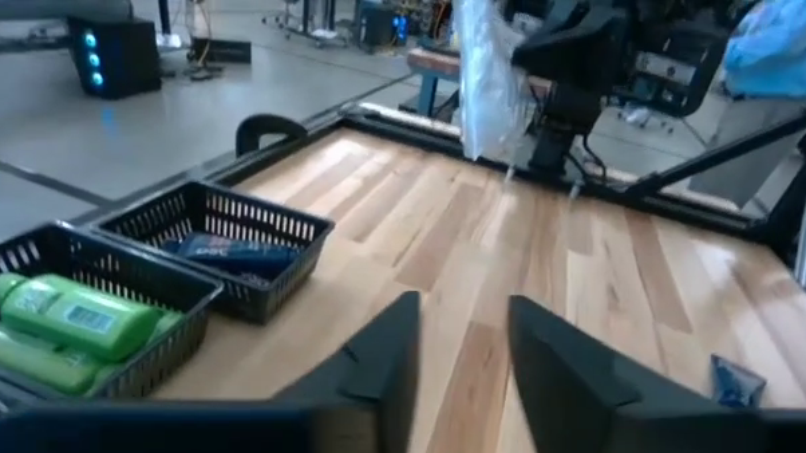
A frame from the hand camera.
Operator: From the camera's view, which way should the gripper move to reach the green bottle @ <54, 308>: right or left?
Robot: left
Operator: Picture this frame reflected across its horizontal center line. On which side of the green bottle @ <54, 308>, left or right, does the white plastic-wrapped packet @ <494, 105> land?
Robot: right
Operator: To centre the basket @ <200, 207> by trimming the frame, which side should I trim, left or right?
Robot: right
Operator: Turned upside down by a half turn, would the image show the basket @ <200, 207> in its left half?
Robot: no
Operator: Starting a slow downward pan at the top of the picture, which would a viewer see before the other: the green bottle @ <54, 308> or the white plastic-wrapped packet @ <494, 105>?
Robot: the white plastic-wrapped packet
